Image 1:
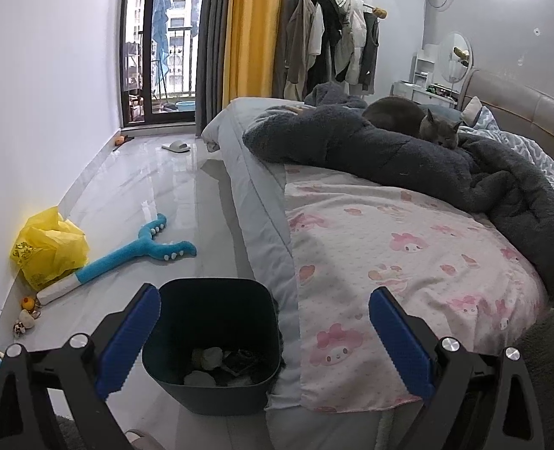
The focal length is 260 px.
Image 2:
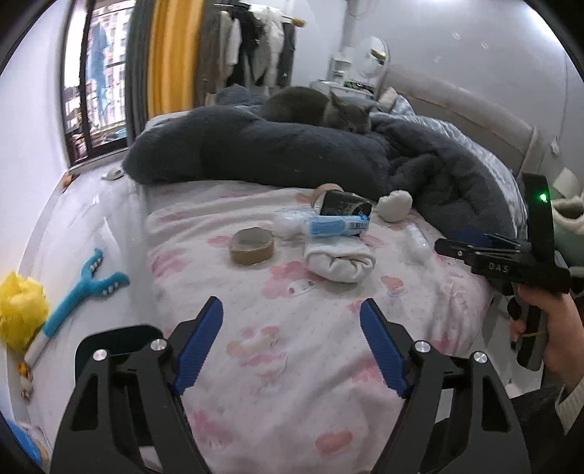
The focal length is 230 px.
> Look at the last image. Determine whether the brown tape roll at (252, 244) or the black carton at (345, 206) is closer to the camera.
Between the brown tape roll at (252, 244) and the black carton at (345, 206), the one closer to the camera is the brown tape roll.
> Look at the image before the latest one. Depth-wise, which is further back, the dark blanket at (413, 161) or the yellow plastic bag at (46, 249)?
For the dark blanket at (413, 161) versus the yellow plastic bag at (46, 249), the deeper object is the yellow plastic bag.
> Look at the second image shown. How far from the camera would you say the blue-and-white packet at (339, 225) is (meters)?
The distance from the camera to the blue-and-white packet at (339, 225) is 0.236 m.
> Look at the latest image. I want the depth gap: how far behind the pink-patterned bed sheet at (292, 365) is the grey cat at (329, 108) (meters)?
The grey cat at (329, 108) is more remote from the camera than the pink-patterned bed sheet at (292, 365) by 0.282 m.
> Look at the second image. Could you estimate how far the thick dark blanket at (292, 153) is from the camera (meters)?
The photo places the thick dark blanket at (292, 153) at a depth of 0.388 m.
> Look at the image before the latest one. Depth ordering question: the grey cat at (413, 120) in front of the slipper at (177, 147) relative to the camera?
Yes
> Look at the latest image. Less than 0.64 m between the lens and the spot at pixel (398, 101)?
No
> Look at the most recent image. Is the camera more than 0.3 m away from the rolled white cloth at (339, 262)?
No
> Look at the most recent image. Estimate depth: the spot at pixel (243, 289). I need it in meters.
The distance between the lens and the spot at pixel (243, 289) is 0.219 m.
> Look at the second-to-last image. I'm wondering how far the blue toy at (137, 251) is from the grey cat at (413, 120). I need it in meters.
The 3D distance between the grey cat at (413, 120) and the blue toy at (137, 251) comes to 0.991 m.
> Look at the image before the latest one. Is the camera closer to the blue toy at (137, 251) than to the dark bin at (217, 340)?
No
